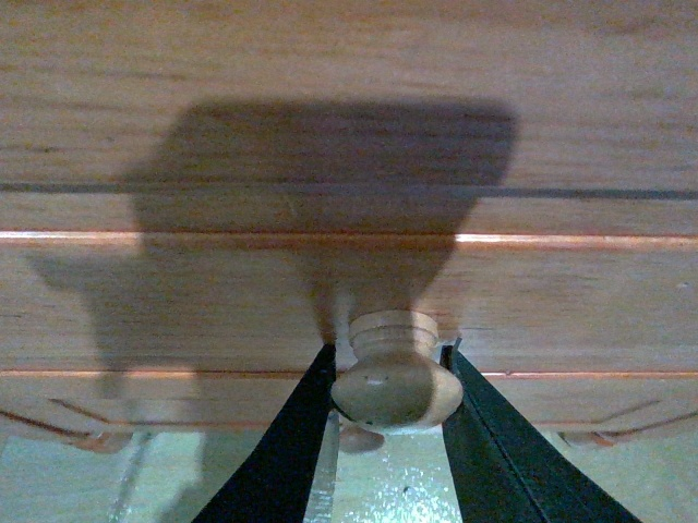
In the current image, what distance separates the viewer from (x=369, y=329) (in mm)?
83

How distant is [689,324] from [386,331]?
0.213ft

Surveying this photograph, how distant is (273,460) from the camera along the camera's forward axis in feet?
0.214

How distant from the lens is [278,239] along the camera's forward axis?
0.207 feet

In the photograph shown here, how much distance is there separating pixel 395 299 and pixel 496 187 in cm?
3.0

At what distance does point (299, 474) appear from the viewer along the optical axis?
0.063m

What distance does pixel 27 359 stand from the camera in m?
0.110

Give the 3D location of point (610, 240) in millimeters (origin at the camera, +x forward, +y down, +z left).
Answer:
(65, -4, -40)

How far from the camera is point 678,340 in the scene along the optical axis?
0.099 m

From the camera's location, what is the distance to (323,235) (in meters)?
0.063

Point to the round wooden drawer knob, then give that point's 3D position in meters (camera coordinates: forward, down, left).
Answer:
(395, 384), at (0.075, 0.020, -0.008)

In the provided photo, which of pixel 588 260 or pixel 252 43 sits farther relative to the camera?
pixel 588 260

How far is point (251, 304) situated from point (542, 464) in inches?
2.14

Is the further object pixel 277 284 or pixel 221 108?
pixel 277 284

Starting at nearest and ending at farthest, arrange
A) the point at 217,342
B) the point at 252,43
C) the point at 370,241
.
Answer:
the point at 252,43 < the point at 370,241 < the point at 217,342

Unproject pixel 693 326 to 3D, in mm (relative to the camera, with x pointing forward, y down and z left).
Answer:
(91, 12, -73)

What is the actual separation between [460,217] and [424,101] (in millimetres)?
18

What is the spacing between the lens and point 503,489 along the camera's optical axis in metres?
0.067
